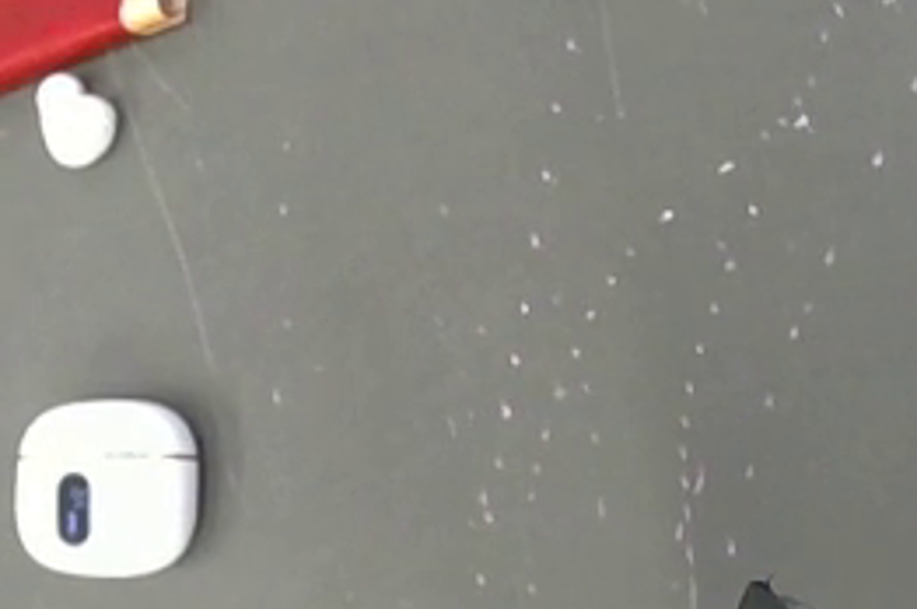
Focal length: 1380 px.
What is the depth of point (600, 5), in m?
0.31
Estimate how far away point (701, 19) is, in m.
0.29
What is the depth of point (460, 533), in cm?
31.5
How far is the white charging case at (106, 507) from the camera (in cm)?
34.7
